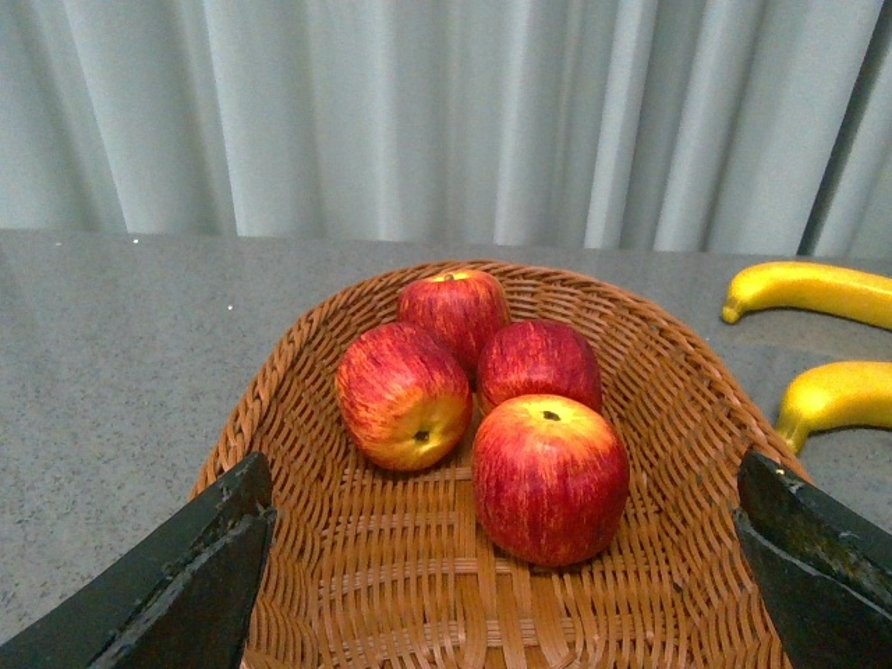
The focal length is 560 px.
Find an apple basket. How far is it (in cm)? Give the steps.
Position in the image: (385, 577)
Edges: (205, 464), (799, 464)
Size in pixels = 799 − 205 = 594 px
Real size ≈ 23.9 cm
Depth = focal length × real size ÷ size in pixels = 560 × 23.9 ÷ 594 = 22.5 cm
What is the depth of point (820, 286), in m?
0.481
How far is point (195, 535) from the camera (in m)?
0.074
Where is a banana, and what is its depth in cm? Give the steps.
Position in the image: (846, 393)
Edges: (825, 366), (842, 426)
Size in pixels = √((842 − 825)² + (426 − 366)²) = 62 px
Real size ≈ 3.8 cm
Depth = focal length × real size ÷ size in pixels = 560 × 3.8 ÷ 62 = 34.3 cm
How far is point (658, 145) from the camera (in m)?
0.602
